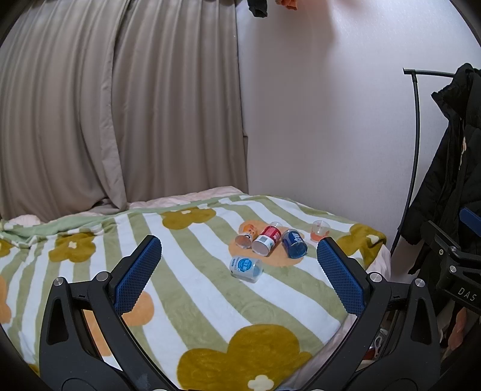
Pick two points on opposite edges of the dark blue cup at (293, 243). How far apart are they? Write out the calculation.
Physical size ~ 6.2 cm
Opposite edges: (284, 248), (303, 239)
Apparent size = sqrt((303 - 284)**2 + (248 - 239)**2) = 21 px
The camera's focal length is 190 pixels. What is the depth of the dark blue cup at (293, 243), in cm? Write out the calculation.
Distance from the camera = focal length * physical size / apparent size = 190 * 6.2 / 21 = 56.1 cm
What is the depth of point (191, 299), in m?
0.37
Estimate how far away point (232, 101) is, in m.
1.33
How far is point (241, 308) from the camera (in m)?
0.35
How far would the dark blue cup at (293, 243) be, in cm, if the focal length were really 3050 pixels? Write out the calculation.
Distance from the camera = focal length * physical size / apparent size = 3050 * 6.2 / 21 = 900.5 cm
